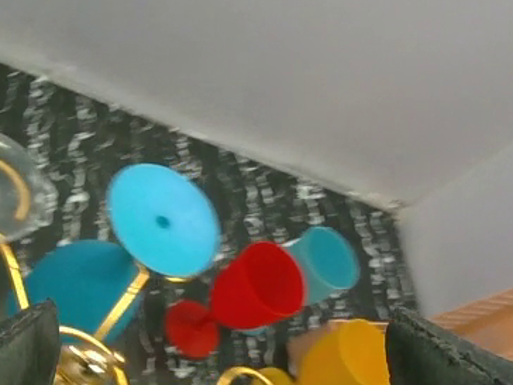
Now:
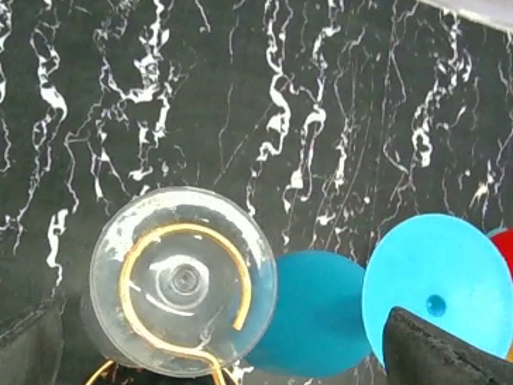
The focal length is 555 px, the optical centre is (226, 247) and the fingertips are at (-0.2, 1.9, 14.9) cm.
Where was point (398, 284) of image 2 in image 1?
[132, 207]
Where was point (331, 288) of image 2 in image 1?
[93, 251]
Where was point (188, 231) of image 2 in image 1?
out of view
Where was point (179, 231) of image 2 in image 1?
out of view
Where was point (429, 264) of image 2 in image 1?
[153, 195]
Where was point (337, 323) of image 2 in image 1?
[101, 271]
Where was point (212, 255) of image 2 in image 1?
out of view
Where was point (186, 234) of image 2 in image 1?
out of view
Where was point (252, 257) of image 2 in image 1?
[28, 177]
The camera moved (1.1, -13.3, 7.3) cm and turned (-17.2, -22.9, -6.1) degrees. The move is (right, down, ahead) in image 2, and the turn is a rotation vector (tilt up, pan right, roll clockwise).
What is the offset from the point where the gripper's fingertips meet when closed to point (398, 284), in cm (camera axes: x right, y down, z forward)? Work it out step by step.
In image 1: (132, 207)
Lens distortion: small
Corrected for the turn = (132, 207) rotated by (17.2, 22.9, 6.1) degrees = (375, 28)
Disparity in y = 28 − 284 = -256 px
Pixels from centre = 28 − 247 = -219 px
Depth = (focal length × move down − pixels from centre × move ahead) / disparity = (555 × (-13.3) − (-219) × 7.3) / (-256) = (-7381.5 − (-1598.7)) / (-256) = -5782.8 / (-256) = 22.6 cm
Right of the camera = (x − centre x) × depth / focal length = (398 − 226) × 22.6 / 555 = 7.0 cm
Down from the camera = (y − centre y) × depth / focal length = (284 − 247) × 22.6 / 555 = 1.5 cm
From the fingertips = (right, down, depth) − fingertips = (7.0, 1.5, 22.6) − (-0.2, 1.9, 14.9) = (7.2, -0.4, 7.7) cm
Between the fingers? no
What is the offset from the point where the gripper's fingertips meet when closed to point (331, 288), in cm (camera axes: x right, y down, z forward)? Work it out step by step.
In image 1: (93, 251)
Lens distortion: small
Corrected for the turn = (93, 251) rotated by (17.2, 22.9, 6.1) degrees = (328, 76)
Disparity in y = 76 − 288 = -212 px
Pixels from centre = 76 − 247 = -171 px
Depth = (focal length × move down − pixels from centre × move ahead) / disparity = (555 × (-13.3) − (-171) × 7.3) / (-212) = (-7381.5 − (-1248.3)) / (-212) = -6133.2 / (-212) = 28.9 cm
Right of the camera = (x − centre x) × depth / focal length = (331 − 226) × 28.9 / 555 = 5.5 cm
Down from the camera = (y − centre y) × depth / focal length = (288 − 247) × 28.9 / 555 = 2.1 cm
From the fingertips = (right, down, depth) − fingertips = (5.5, 2.1, 28.9) − (-0.2, 1.9, 14.9) = (5.7, 0.2, 14.0) cm
Between the fingers? no
